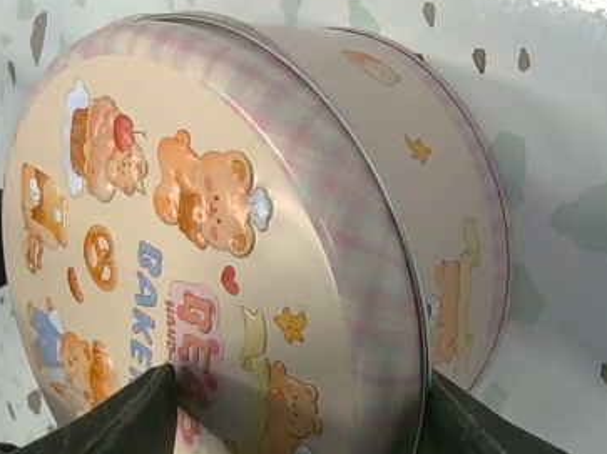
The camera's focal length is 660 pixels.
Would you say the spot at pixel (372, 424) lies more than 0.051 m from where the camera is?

Yes.

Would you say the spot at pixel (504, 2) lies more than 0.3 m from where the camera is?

No.

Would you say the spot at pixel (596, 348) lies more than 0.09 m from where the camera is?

Yes.

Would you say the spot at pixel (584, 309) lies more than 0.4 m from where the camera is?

No.

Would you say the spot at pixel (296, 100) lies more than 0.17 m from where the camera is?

No.

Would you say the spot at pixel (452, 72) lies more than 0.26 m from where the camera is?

No.

